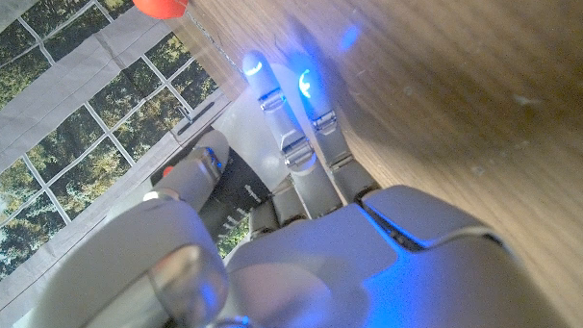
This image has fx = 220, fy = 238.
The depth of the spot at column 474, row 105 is 8.6 centimetres.
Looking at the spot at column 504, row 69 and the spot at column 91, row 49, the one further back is the spot at column 91, row 49.
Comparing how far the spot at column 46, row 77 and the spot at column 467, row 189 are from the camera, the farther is the spot at column 46, row 77.
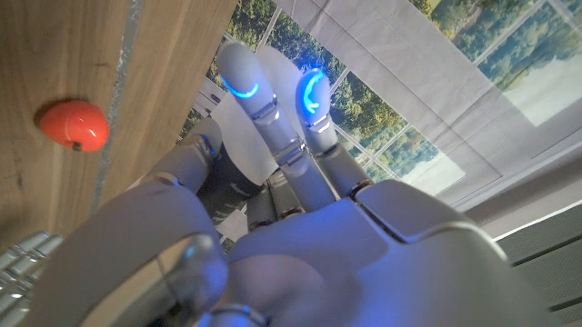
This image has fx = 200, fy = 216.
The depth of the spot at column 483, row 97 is 41.6 centimetres.
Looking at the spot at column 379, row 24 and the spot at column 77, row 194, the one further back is the spot at column 379, row 24.
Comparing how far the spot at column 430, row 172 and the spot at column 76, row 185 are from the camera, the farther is the spot at column 430, row 172.
